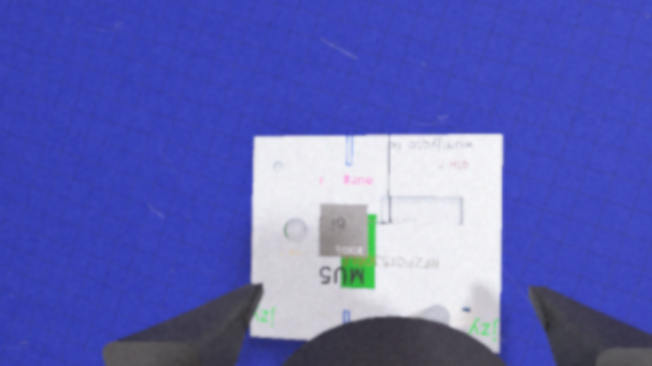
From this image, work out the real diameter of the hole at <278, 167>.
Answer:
0.6 centimeters
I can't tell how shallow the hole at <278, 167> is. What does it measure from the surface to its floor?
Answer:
0.3 centimeters
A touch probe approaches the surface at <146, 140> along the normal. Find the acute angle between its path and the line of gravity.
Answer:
0 degrees
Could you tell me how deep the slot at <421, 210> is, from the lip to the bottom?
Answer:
0.5 centimeters
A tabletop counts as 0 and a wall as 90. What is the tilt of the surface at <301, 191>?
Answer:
0 degrees
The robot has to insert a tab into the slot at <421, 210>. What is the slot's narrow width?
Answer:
1.3 centimeters
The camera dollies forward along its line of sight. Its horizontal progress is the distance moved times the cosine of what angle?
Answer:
73 degrees
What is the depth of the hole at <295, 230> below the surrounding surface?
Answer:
0.4 centimeters
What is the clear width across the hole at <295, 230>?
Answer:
1.1 centimeters
